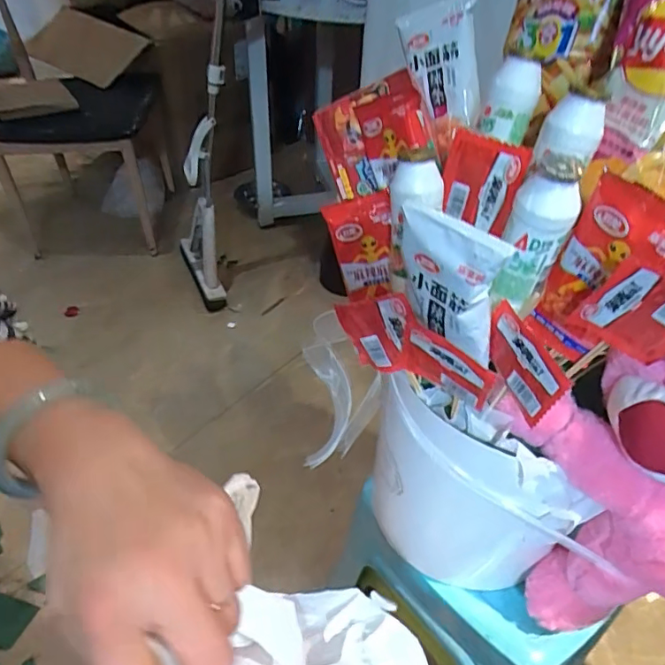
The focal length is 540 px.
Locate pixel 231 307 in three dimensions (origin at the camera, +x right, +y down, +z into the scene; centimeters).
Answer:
(-28.7, -7.1, 152.9)

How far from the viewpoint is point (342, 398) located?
62.1 centimetres

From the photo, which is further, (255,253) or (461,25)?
(255,253)

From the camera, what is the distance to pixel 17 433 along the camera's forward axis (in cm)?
26.3

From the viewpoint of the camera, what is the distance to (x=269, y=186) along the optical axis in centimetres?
183.4

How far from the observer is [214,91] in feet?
4.503

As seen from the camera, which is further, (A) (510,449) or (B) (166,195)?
(B) (166,195)

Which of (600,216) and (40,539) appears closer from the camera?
(600,216)

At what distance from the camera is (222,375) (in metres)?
1.431

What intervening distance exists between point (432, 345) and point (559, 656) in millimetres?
385

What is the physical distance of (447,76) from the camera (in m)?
0.462

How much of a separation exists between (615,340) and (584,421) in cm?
6.8

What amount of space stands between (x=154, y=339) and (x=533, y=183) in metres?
1.344

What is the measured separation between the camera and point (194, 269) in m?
1.581

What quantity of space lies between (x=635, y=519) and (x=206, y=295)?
1.292 m

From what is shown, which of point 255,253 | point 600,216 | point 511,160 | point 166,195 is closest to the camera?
point 600,216

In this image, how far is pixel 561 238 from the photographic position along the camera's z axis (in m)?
0.331

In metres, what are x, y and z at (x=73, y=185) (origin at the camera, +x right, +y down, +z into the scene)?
(-0.998, -0.568, 2.081)

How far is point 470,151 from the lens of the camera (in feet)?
1.275

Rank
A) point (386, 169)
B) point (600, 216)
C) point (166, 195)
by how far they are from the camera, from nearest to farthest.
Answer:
point (600, 216)
point (386, 169)
point (166, 195)

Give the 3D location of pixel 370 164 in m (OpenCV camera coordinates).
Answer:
(0.031, -0.140, 0.451)

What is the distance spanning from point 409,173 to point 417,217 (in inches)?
1.80

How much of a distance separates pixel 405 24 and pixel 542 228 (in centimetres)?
27.9
